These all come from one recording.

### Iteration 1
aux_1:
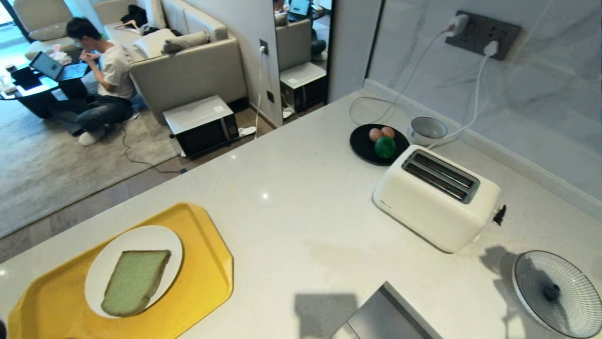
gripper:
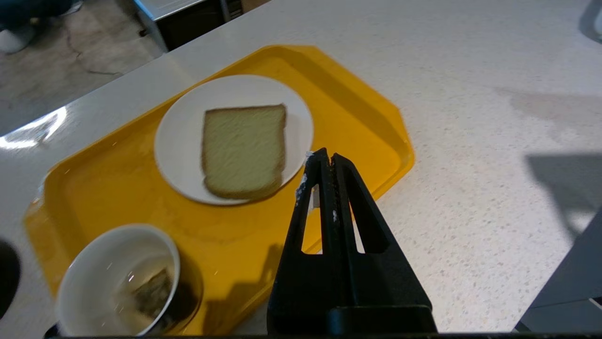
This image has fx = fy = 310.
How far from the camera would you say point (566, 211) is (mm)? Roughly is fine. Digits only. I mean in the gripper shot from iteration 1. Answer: 357
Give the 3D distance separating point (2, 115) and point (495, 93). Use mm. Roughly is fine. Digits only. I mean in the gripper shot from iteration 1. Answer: 1987

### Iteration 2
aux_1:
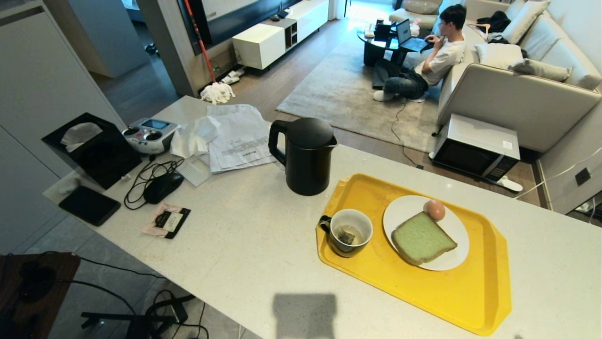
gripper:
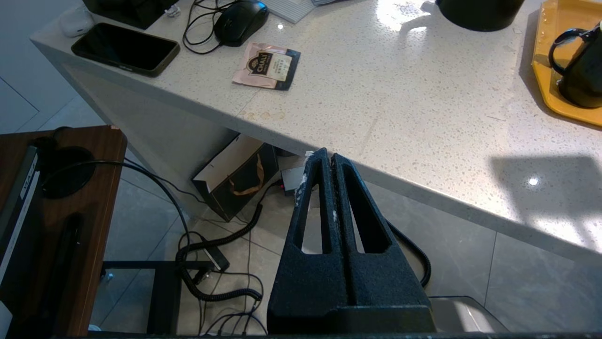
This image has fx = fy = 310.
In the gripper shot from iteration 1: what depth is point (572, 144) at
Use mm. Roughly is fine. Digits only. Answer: 406
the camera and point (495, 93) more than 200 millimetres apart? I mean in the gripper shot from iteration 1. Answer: Yes.
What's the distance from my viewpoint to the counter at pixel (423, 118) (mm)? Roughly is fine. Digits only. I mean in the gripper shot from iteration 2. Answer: 437
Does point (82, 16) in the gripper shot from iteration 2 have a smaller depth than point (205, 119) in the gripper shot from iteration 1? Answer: No.
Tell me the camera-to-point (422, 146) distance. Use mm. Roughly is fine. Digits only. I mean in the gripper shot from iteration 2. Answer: 413
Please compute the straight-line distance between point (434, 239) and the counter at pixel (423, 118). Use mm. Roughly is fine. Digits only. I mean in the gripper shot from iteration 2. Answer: 869
